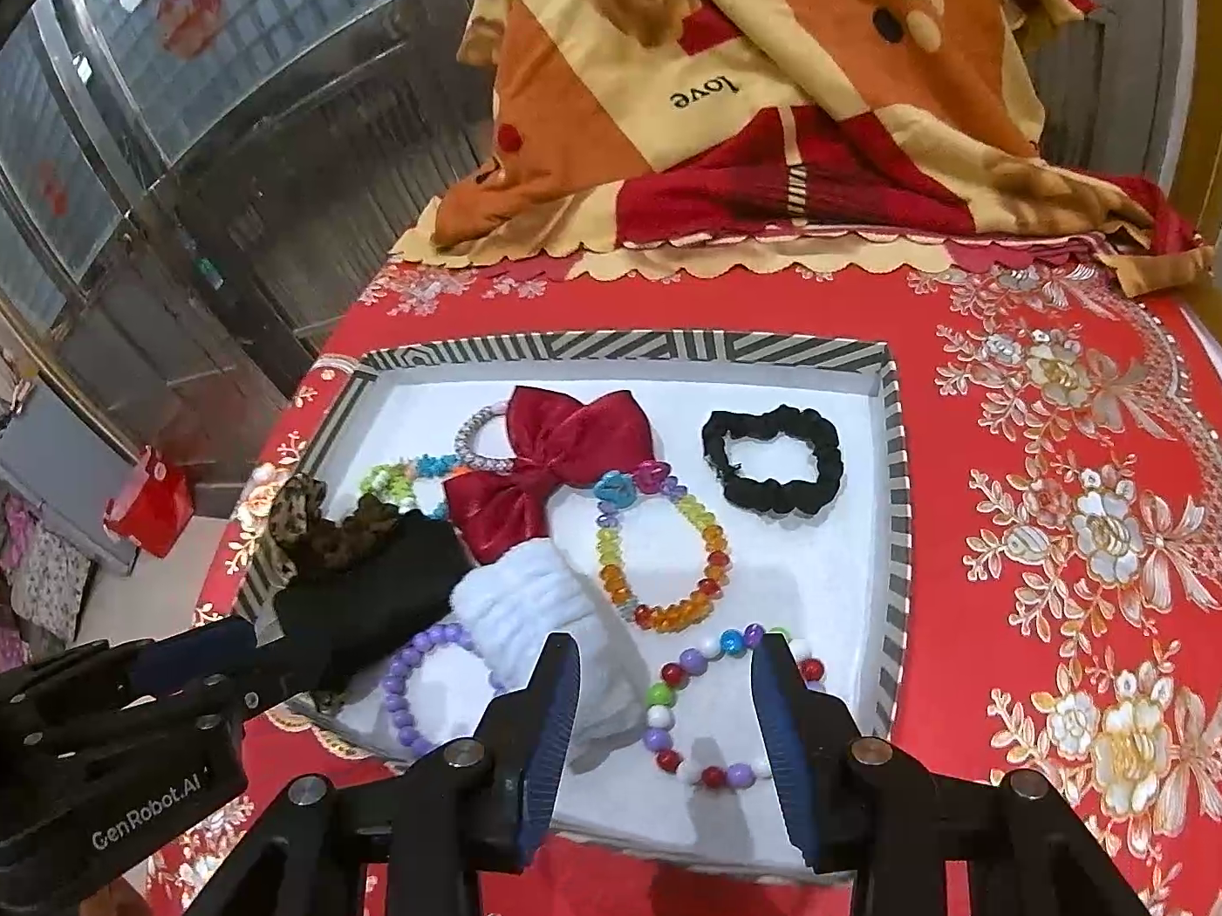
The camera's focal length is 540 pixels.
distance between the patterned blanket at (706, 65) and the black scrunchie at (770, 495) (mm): 391
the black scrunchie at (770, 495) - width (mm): 62
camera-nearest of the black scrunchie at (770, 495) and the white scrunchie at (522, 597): white scrunchie
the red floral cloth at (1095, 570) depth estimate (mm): 189
